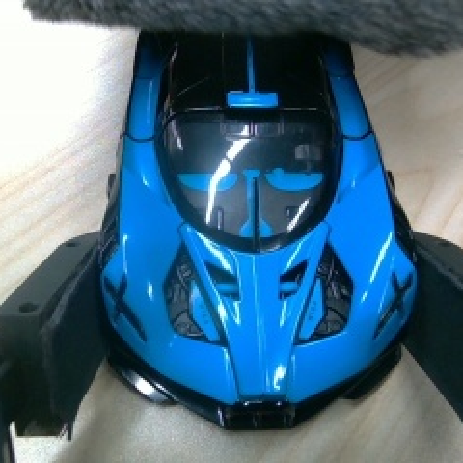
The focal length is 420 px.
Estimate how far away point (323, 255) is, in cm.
7.9
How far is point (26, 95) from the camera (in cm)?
14.5
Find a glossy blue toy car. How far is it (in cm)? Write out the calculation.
Pixel: (255, 245)
Edge pixels: (103, 228), (410, 235)
Apparent size = √((410 - 103)² + (235 - 228)²) = 307 px
Physical size ≈ 6.0 cm
Depth = focal length · physical size / apparent size = 420 · 6.0 / 307 = 8.2 cm
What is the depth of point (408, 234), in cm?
8.2
